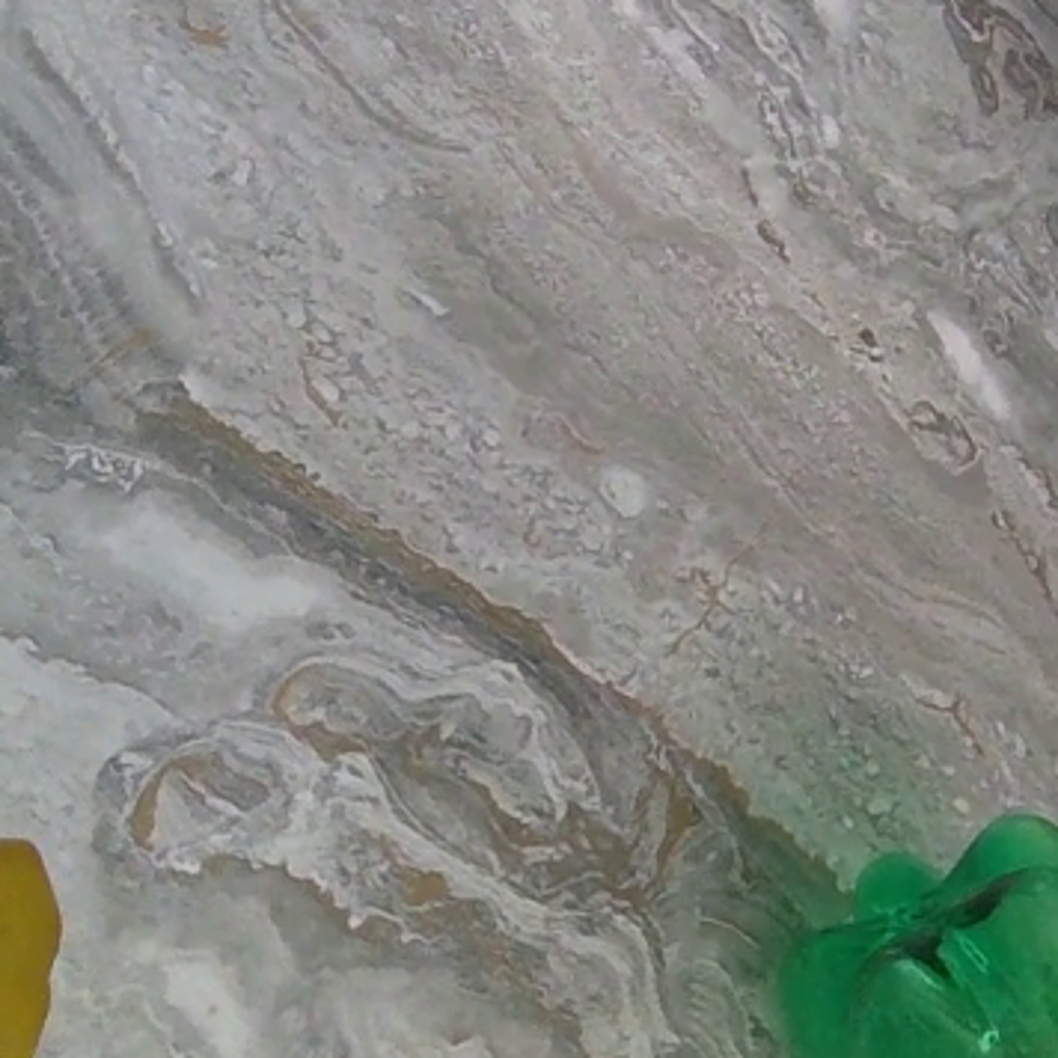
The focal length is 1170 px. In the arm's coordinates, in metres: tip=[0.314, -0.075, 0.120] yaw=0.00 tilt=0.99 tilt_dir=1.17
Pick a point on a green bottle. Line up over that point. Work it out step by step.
Green bottle: at (988, 1026)
Where the gripper would land: (281, 947)
Gap right in the image ≈ 0.094 m
Gap up in the image ≈ -0.011 m
Image right, in the arm's axes = (cos(yaw), sin(yaw)) = (cos(0.00), sin(0.00)) = (1.000, 0.000)
Image up, in the arm's axes = (-sin(yaw), cos(yaw)) = (0.000, 1.000)
Move = gap right × image right + gap up × image up = 0.094 × (1.000, 0.000) + (-0.011) × (0.000, 1.000) = (0.094, -0.011) m
Goal = tip + move = (0.314, -0.075) + (0.094, -0.011) = (0.408, -0.086) m
Length of the move = √(0.094² + (-0.011)²) = 0.095 m
Lined up before the move (within 0.02 m)? 0.095 ≥ 0.02, so no
